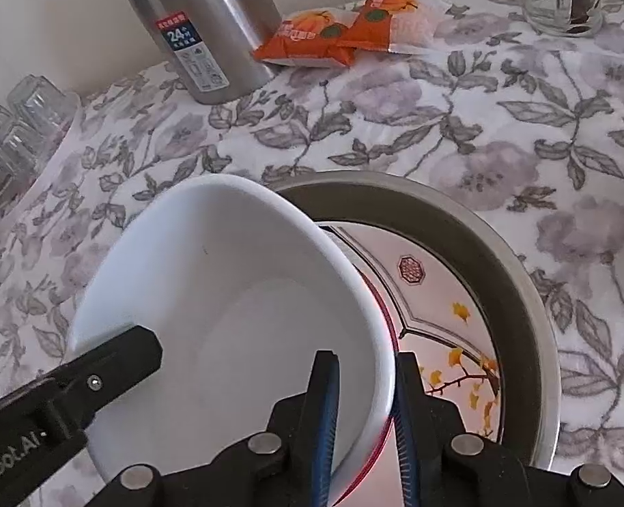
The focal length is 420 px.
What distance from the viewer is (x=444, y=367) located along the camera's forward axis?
0.588ft

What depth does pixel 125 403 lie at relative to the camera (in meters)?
0.14

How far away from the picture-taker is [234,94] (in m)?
0.41

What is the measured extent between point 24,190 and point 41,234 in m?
0.13

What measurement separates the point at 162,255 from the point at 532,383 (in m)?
0.15

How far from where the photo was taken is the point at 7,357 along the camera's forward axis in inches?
14.44

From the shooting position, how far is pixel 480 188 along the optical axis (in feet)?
0.85

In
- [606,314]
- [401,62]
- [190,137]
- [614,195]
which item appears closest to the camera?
[606,314]

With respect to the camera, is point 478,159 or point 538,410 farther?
point 478,159

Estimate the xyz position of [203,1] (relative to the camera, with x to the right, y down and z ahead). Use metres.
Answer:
(-0.103, -0.223, 0.318)

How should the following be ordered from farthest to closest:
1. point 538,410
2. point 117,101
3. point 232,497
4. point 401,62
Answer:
point 117,101
point 401,62
point 538,410
point 232,497

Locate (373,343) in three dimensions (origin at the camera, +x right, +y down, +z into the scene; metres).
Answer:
(0.014, 0.021, 0.097)

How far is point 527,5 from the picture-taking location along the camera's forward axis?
31.1cm

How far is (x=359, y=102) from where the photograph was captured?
33.3 centimetres

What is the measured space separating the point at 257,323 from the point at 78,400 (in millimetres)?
72

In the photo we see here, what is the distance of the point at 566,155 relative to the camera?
0.808ft

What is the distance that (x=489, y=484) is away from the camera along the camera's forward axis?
6.2 centimetres

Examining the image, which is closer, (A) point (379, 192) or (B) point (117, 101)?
(A) point (379, 192)

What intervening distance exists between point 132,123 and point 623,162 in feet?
1.69

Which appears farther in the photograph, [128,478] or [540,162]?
[540,162]

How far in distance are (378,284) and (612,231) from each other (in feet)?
0.50

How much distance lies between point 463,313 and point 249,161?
0.779 feet

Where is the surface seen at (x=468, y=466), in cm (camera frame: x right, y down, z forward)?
(2.9, 4.1, 6.8)
